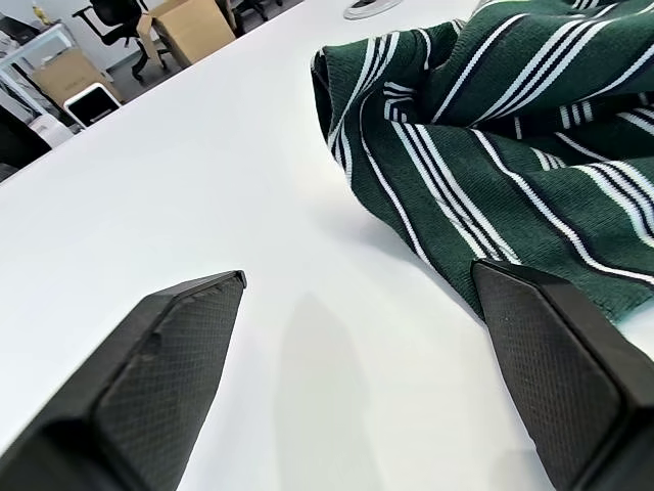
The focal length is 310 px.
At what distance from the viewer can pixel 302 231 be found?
0.516 ft

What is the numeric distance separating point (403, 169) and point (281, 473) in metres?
0.119

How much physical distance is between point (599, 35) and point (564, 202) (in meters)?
0.054

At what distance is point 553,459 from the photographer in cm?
6.2

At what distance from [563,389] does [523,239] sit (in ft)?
0.206

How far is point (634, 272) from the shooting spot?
9.3 centimetres

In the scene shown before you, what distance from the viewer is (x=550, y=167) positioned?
12.0 centimetres

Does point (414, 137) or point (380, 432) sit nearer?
point (380, 432)

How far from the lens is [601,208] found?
0.102 m

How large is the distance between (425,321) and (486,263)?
33 mm

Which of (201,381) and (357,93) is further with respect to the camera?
(357,93)

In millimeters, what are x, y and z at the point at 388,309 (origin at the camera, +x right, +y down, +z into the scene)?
(20, 18, 118)

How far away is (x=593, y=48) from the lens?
10.0 cm

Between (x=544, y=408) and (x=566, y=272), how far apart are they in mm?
53

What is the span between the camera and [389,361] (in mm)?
106

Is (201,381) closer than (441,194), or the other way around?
(201,381)

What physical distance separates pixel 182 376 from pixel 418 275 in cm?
8.8

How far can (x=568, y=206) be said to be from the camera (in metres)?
0.107

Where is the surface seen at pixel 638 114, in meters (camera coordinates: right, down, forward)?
(0.115, -0.057, 0.116)

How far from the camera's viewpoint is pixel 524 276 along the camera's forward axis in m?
0.074

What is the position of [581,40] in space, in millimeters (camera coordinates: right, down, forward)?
(80, -73, 100)
